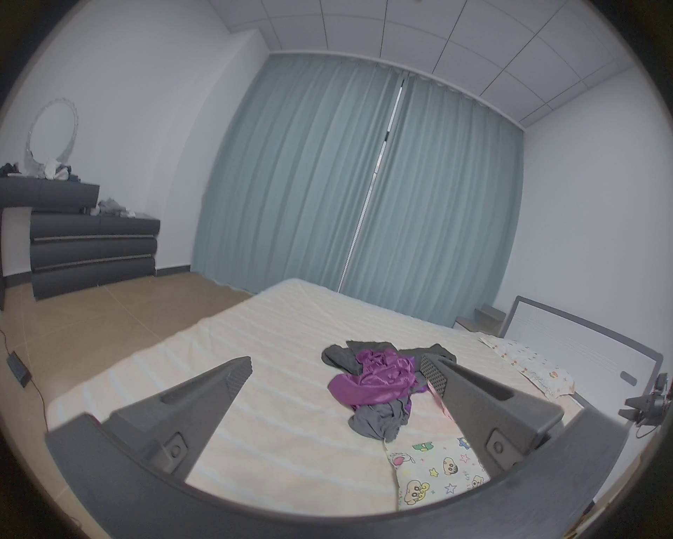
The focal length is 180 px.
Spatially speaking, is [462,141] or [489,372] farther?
[462,141]

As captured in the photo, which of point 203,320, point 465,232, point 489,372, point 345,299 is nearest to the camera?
point 203,320

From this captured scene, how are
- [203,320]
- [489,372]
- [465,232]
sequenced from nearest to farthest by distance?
[203,320] < [489,372] < [465,232]

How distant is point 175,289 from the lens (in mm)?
1300

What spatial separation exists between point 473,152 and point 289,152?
6.090 feet

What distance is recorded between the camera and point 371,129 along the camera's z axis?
4.651ft

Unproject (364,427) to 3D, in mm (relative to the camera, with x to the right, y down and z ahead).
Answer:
(60, 333, 306)

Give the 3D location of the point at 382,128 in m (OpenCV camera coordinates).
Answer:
(0.443, -1.322, 1.410)

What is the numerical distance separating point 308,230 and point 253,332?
1.17m

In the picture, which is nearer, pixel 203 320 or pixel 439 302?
pixel 203 320

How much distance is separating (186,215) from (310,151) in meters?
1.40

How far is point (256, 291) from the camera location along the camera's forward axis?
1741 millimetres

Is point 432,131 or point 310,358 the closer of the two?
point 310,358

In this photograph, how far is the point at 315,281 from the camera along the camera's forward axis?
1.64 m

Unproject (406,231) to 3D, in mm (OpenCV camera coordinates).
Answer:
(630, -338, 1530)

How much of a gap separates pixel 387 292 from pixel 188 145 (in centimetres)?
232.8

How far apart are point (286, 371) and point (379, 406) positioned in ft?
0.84

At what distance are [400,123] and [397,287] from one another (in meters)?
1.57

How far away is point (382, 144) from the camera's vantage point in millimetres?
1433

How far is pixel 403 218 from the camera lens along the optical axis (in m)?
1.52

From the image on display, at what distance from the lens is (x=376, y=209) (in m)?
1.52

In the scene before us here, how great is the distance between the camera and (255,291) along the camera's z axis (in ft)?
5.71

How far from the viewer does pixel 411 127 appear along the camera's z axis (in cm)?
138.2
